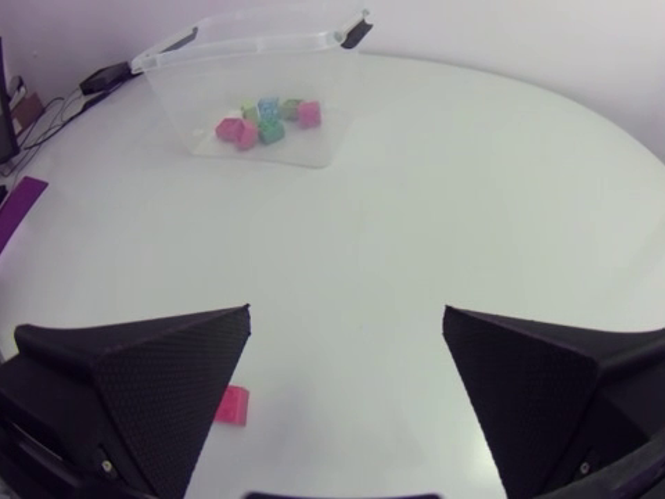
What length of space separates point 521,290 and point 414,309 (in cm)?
10.8

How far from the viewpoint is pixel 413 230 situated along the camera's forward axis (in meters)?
0.312

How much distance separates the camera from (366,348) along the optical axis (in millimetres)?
250

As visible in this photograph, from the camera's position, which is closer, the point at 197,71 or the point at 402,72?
the point at 197,71

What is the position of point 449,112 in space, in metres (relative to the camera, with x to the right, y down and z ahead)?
(0.180, -0.211, 0.433)

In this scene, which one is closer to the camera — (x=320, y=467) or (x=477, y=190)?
(x=320, y=467)

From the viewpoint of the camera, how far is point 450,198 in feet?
1.085

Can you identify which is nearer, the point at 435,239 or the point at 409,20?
the point at 435,239

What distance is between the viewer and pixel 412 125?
417mm

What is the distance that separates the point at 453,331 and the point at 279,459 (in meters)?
0.189

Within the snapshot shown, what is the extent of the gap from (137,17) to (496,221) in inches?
40.65

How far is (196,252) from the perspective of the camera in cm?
32.4

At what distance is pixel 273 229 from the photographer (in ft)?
1.086

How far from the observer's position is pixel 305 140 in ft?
1.150

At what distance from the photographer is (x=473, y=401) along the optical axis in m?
0.080

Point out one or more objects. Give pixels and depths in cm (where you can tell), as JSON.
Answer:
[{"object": "container", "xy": [252, 83], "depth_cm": 30.1}, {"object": "red brick", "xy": [232, 406]}]

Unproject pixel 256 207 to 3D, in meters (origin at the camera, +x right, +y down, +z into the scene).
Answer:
(-0.087, -0.048, 0.352)

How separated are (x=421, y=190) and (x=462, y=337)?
0.903 ft
